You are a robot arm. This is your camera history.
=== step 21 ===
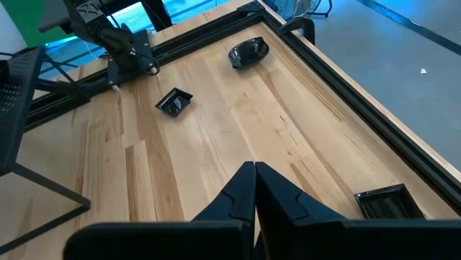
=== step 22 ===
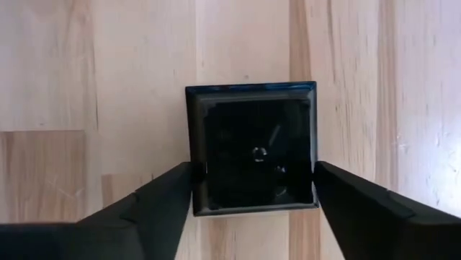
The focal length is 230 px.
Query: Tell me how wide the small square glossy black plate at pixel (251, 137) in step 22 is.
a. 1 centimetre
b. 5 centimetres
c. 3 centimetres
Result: b
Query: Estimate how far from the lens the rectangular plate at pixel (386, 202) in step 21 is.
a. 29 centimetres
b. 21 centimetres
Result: a
